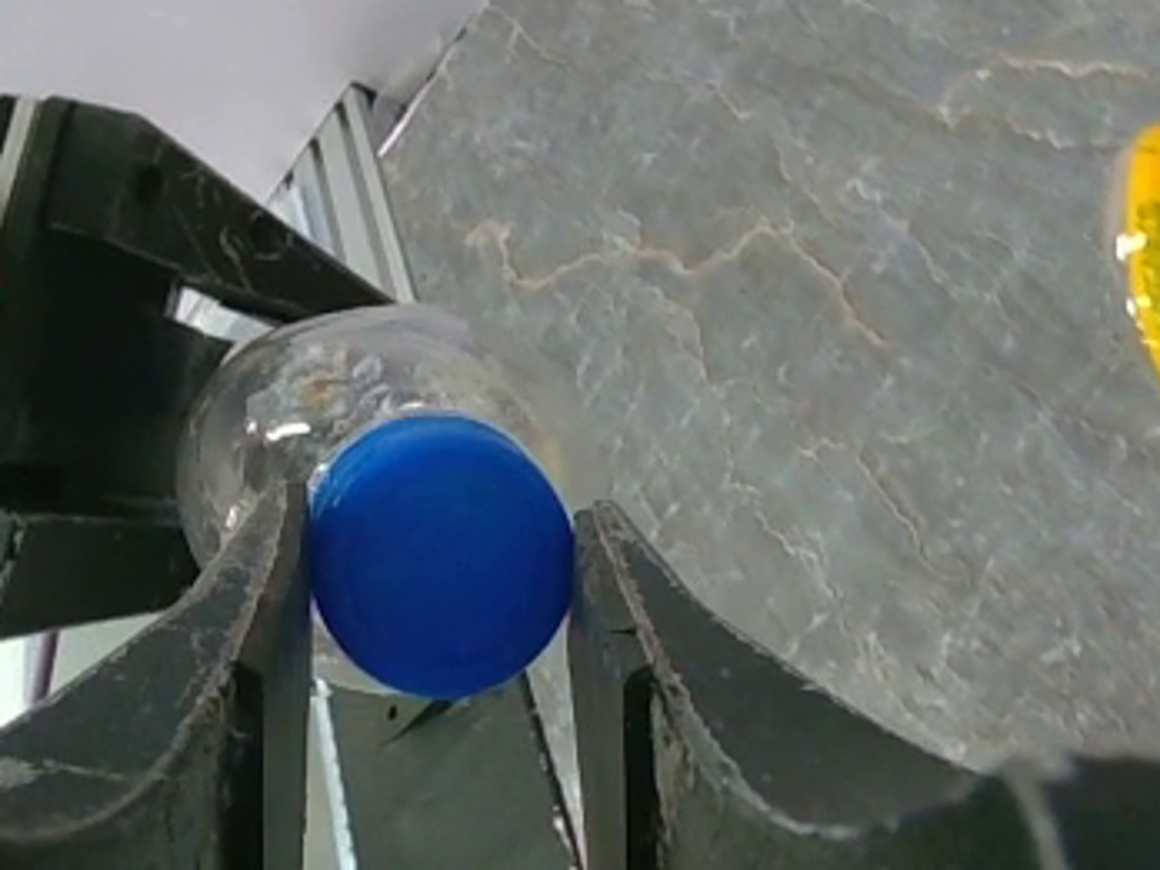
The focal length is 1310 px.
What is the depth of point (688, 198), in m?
0.50
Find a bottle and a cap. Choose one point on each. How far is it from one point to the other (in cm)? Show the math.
Bottle: pixel (428, 448), depth ≈ 14.2 cm
Cap: pixel (445, 531), depth ≈ 14.1 cm
Gap in the image plane ≈ 0.9 cm
Depth gap = 14.2 - 14.1 = 0.1 cm
Distance = sqrt(gap in the image plane^2 + depth gap^2) = sqrt(0.9^2 + 0.1^2) = 0.9 cm
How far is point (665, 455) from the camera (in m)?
0.47
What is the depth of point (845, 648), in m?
0.38
